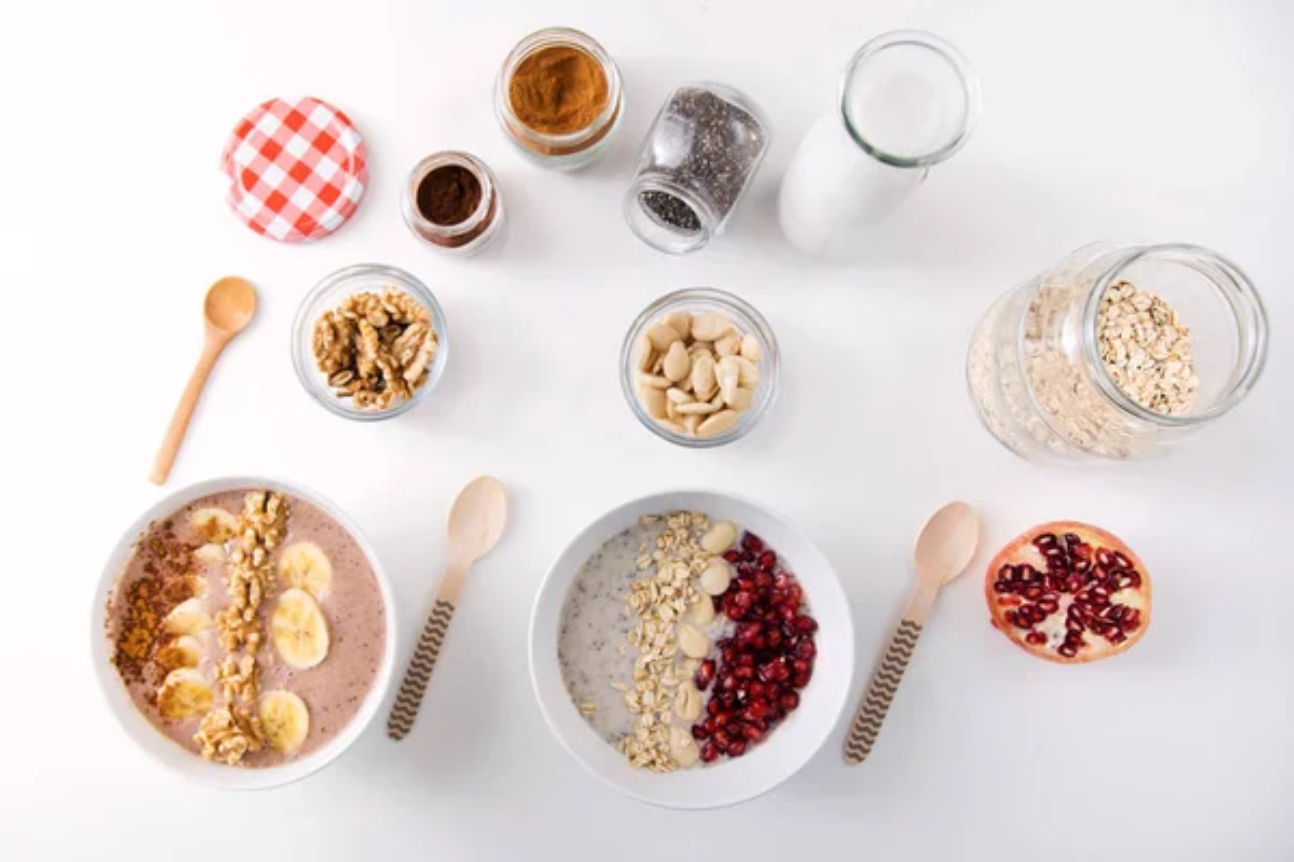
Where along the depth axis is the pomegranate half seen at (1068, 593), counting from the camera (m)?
That's 0.810 m.
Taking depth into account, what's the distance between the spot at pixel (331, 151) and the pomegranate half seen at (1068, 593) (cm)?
About 47.2 cm, straight-line.
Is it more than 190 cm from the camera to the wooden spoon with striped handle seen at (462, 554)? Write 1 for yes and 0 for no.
0
